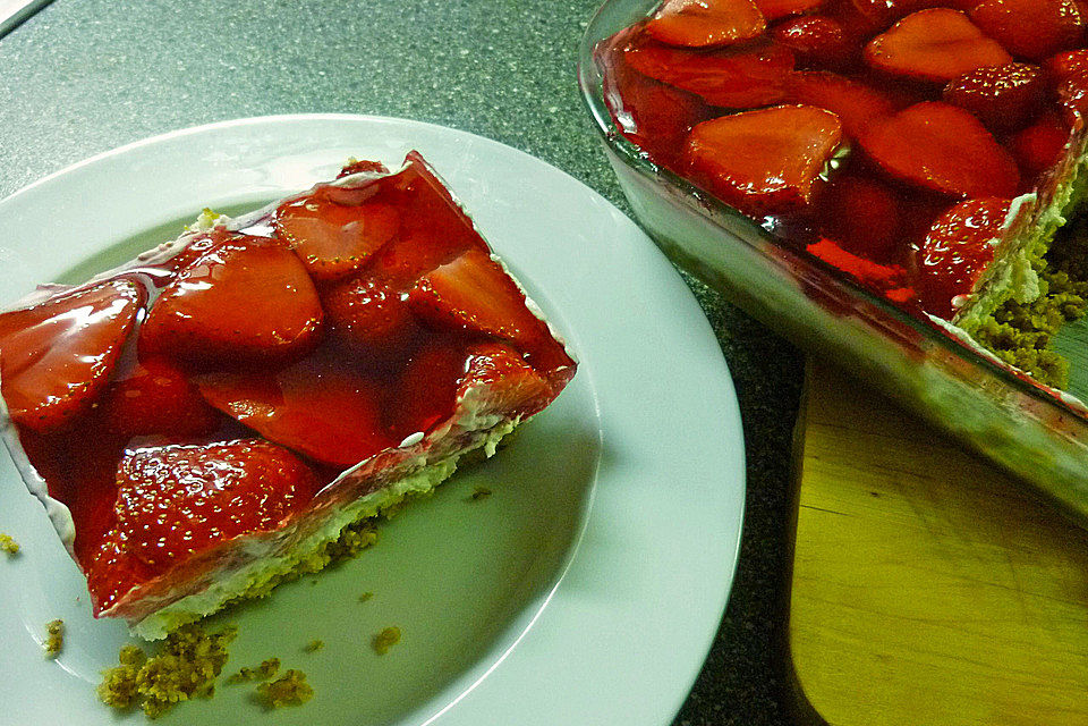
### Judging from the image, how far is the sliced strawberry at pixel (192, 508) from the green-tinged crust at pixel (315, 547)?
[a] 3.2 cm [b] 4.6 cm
a

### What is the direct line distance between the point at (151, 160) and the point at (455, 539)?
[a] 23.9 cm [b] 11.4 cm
b

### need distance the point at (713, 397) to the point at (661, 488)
2.2 cm

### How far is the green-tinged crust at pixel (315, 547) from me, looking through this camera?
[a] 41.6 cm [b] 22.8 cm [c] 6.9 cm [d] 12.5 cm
b

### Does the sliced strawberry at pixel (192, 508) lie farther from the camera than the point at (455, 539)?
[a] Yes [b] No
b

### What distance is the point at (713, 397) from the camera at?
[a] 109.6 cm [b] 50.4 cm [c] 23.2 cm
c

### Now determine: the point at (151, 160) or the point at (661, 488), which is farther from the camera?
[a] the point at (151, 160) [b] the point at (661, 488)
a

